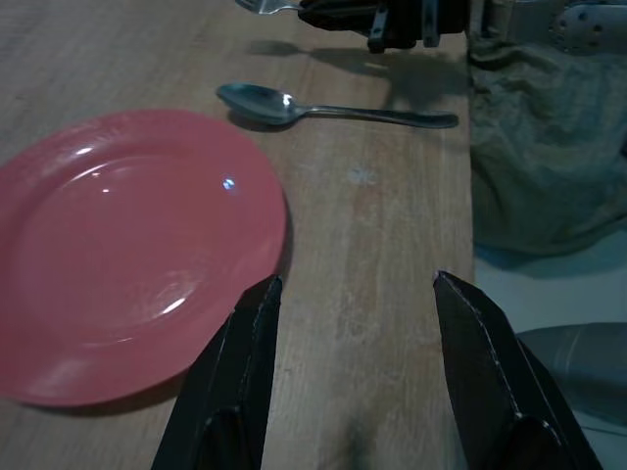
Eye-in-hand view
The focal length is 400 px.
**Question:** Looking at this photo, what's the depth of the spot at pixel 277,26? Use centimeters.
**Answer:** 36.5 cm or so.

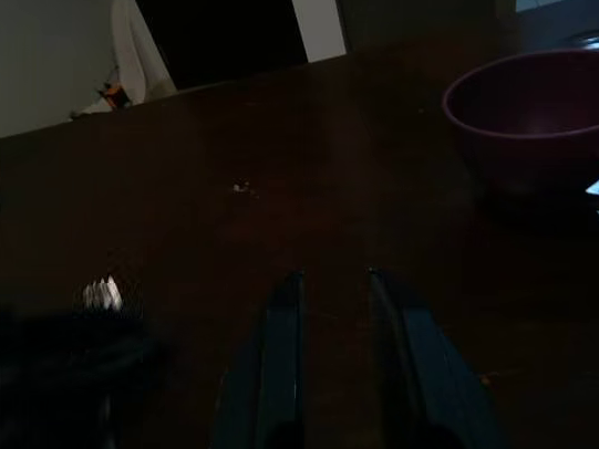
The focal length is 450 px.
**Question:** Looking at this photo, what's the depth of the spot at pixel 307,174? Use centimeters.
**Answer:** 34.4 cm or so.

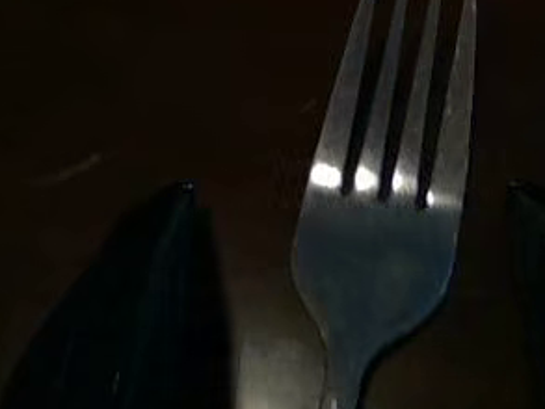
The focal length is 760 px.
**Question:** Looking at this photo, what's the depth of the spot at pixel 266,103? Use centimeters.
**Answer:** 12.1 cm or so.

